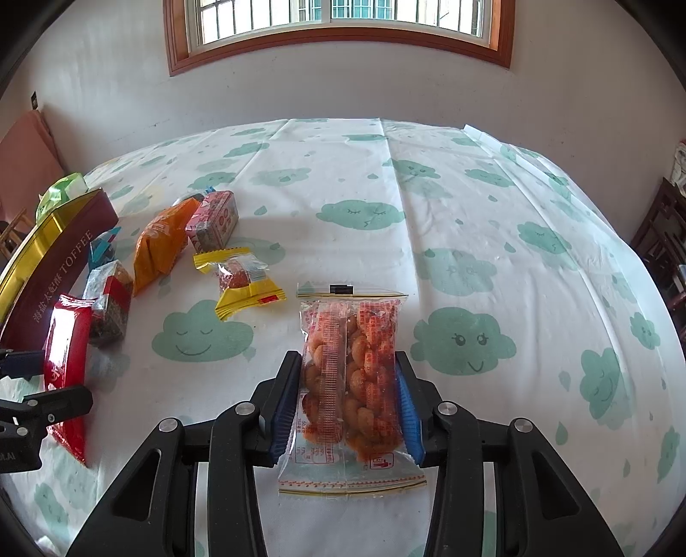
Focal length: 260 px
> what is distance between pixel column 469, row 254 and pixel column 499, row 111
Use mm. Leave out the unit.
1143
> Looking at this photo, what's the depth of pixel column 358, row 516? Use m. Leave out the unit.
0.082
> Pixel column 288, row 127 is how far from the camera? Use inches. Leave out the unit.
16.0
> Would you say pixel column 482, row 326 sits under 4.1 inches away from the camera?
No.
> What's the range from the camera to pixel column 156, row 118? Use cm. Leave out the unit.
93.0
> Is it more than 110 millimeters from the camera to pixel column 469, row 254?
Yes.
